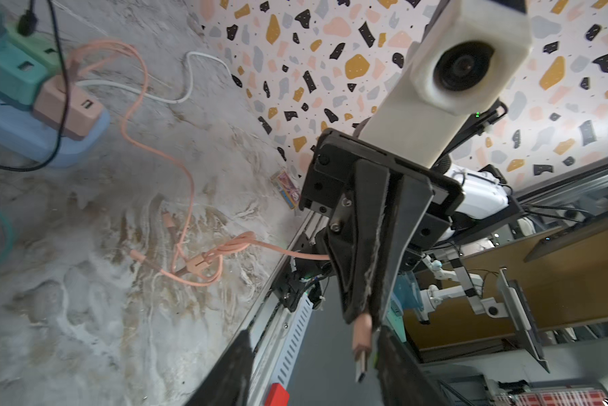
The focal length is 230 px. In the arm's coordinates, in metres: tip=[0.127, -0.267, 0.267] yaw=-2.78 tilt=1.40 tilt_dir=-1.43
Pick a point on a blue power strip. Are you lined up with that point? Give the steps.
Blue power strip: at (43, 144)
Spot straight below the gripper: (311, 340)
Offset right in the picture ≈ -0.162 m
Offset up in the picture ≈ 0.178 m
Picture right, in the arm's axes = (cos(yaw), sin(yaw)) = (cos(-2.78), sin(-2.78)) = (-0.935, -0.354)
Picture up, in the arm's axes = (-sin(yaw), cos(yaw)) = (0.354, -0.935)
Move = offset right × picture right + offset up × picture up = -0.162 × (-0.935, -0.354) + 0.178 × (0.354, -0.935) = (0.214, -0.109) m
Target = tip + move = (0.127, -0.267) + (0.214, -0.109) = (0.341, -0.376) m
Distance to move = √(0.214² + (-0.109)²) = 0.240 m
Lined up (within 0.02 m)? 0.240 ≥ 0.02, so no
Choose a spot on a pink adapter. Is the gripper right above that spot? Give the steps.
Pink adapter: at (74, 105)
Spot straight below the gripper: (311, 340)
Offset right in the picture ≈ -0.160 m
Offset up in the picture ≈ 0.198 m
Picture right, in the arm's axes = (cos(yaw), sin(yaw)) = (cos(-2.78), sin(-2.78)) = (-0.935, -0.354)
Picture up, in the arm's axes = (-sin(yaw), cos(yaw)) = (0.354, -0.935)
Move = offset right × picture right + offset up × picture up = -0.160 × (-0.935, -0.354) + 0.198 × (0.354, -0.935) = (0.220, -0.128) m
Target = tip + move = (0.127, -0.267) + (0.220, -0.128) = (0.347, -0.395) m
Distance to move = √(0.220² + (-0.128)²) = 0.255 m
Lined up (within 0.02 m)? 0.255 ≥ 0.02, so no
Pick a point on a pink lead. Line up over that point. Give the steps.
Pink lead: at (192, 192)
Spot straight below the gripper: (311, 340)
Offset right in the picture ≈ -0.017 m
Offset up in the picture ≈ 0.263 m
Picture right, in the arm's axes = (cos(yaw), sin(yaw)) = (cos(-2.78), sin(-2.78)) = (-0.935, -0.354)
Picture up, in the arm's axes = (-sin(yaw), cos(yaw)) = (0.354, -0.935)
Move = offset right × picture right + offset up × picture up = -0.017 × (-0.935, -0.354) + 0.263 × (0.354, -0.935) = (0.109, -0.240) m
Target = tip + move = (0.127, -0.267) + (0.109, -0.240) = (0.236, -0.507) m
Distance to move = √(0.109² + (-0.240)²) = 0.264 m
Lined up before the move (within 0.02 m)? 0.264 ≥ 0.02, so no
